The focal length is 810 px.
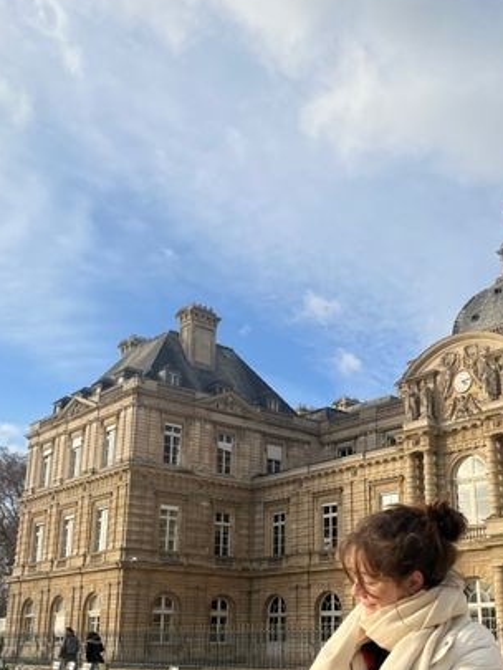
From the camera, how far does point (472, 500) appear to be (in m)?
27.9

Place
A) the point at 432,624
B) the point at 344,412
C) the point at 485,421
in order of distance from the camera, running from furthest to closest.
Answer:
1. the point at 344,412
2. the point at 485,421
3. the point at 432,624

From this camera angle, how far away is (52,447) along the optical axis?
41998mm

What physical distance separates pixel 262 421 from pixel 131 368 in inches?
273

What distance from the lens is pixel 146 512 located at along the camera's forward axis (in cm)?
3447

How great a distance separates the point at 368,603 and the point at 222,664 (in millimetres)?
32668

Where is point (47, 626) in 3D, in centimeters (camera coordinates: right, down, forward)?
(-963, 1372, 3765)

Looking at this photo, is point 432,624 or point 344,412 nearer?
point 432,624

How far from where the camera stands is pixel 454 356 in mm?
29469

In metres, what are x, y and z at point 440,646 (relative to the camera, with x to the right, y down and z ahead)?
(0.63, 1.03, 2.59)

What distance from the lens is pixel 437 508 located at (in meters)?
2.93

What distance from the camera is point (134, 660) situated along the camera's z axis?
103 feet

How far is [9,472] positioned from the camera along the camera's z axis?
5196 centimetres

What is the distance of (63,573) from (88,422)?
7.09m

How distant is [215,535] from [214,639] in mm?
4648

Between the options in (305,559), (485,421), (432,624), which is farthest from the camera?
(305,559)

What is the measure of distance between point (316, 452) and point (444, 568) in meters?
40.1

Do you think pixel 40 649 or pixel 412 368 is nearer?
pixel 412 368

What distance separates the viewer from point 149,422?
35578mm

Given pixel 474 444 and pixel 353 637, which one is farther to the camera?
pixel 474 444

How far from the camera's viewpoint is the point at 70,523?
38665 millimetres

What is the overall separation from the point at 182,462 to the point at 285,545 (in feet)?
19.8

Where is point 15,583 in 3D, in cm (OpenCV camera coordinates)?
(-1206, 1271, 4111)
